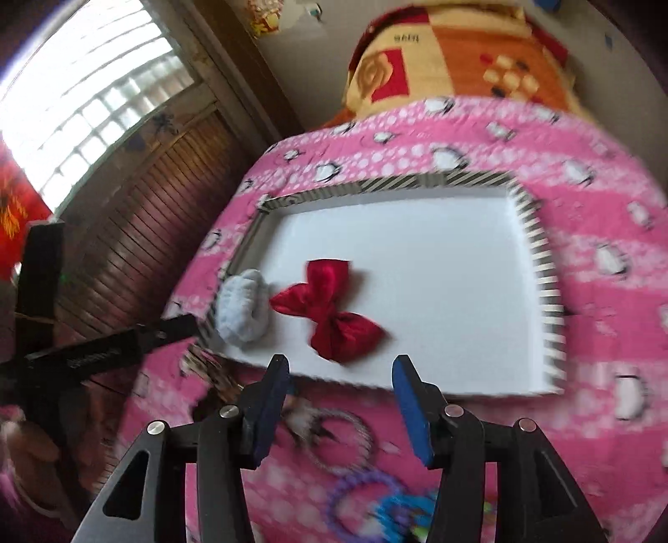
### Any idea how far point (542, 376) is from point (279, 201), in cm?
The distance from point (542, 376) to point (279, 201) is 36.3 cm.

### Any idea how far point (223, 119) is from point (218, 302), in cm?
The distance from point (223, 119) to point (218, 302) is 57.6 cm.

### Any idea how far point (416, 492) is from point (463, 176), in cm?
The distance from point (416, 492) to point (463, 176) is 30.2 cm.

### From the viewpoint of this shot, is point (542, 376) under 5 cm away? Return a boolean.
False

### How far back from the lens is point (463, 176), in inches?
The camera sees point (463, 176) at a depth of 9.3 in.

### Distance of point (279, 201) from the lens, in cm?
From where the picture was taken, point (279, 201) is about 34.2 cm away.

